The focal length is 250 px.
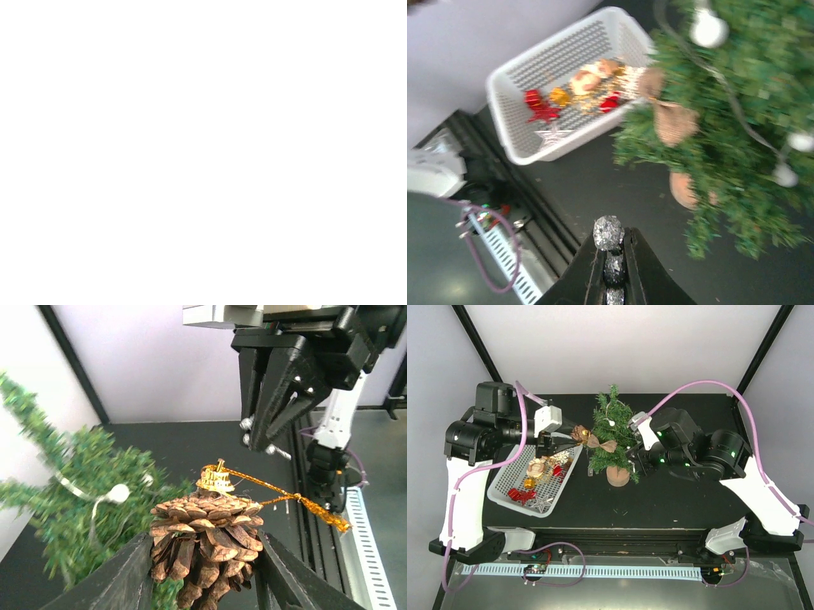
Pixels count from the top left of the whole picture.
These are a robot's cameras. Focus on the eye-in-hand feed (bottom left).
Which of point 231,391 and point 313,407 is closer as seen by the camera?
point 313,407

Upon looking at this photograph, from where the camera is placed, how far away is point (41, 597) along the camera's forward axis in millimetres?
546

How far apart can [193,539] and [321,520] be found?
1.879 feet

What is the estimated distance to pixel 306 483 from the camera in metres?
0.65

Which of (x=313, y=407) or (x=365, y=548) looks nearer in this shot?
(x=313, y=407)

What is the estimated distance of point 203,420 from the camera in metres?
0.97

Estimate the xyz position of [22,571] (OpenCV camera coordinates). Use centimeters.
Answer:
(-43.7, 27.1, 59.3)

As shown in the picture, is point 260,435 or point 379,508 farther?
point 379,508

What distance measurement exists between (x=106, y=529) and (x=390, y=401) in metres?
0.91

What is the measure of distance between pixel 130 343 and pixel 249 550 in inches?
33.22

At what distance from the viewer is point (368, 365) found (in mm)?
179

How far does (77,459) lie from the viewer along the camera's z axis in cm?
19.7

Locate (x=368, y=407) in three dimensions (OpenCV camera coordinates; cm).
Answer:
(54.1, -17.1, 81.8)

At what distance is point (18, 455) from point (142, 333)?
1.622ft

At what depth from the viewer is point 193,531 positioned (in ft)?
0.28

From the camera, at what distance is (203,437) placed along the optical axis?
836mm

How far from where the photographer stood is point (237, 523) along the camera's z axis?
0.09m
